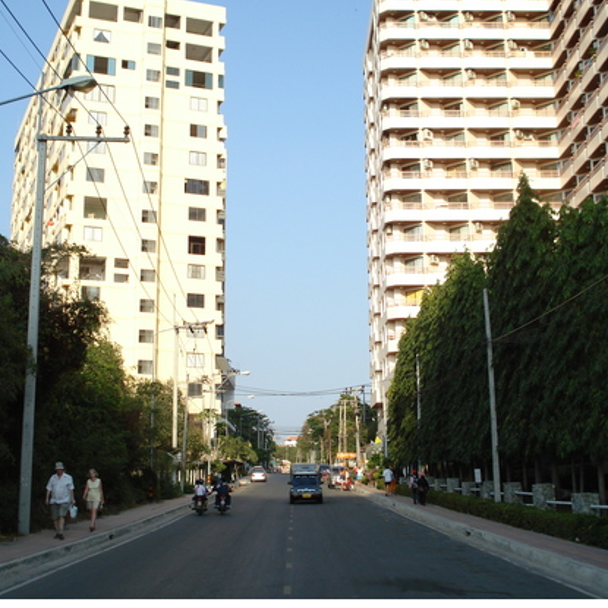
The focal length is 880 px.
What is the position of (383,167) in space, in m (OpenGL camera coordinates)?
(7.10, 12.24, -78.72)

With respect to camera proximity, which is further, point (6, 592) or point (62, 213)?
point (62, 213)

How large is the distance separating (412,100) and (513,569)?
65719mm

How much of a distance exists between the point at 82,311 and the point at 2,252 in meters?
2.89

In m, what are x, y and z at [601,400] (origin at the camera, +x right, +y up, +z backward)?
(8.59, -2.79, -25.59)

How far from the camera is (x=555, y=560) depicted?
1674cm

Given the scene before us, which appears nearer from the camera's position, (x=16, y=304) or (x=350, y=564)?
(x=350, y=564)

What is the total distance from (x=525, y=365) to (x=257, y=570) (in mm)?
18407

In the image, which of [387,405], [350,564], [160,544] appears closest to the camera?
[350,564]

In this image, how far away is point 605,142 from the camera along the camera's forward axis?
60.2 metres

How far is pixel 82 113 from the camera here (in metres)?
69.0

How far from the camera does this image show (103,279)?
227ft

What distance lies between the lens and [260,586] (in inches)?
550

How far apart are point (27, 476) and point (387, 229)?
57.4m

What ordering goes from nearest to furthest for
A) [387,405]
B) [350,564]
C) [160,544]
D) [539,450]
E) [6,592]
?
1. [6,592]
2. [350,564]
3. [160,544]
4. [539,450]
5. [387,405]

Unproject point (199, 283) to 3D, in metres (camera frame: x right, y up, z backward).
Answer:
(-8.84, 1.75, -74.84)

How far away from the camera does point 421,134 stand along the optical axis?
3041 inches

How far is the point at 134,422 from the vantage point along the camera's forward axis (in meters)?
42.0

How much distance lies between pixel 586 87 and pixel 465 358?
33761 mm

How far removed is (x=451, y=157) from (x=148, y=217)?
2669 cm

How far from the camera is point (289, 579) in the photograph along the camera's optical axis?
1489 cm

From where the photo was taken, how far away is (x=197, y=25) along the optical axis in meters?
78.4

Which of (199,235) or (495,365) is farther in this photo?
(199,235)
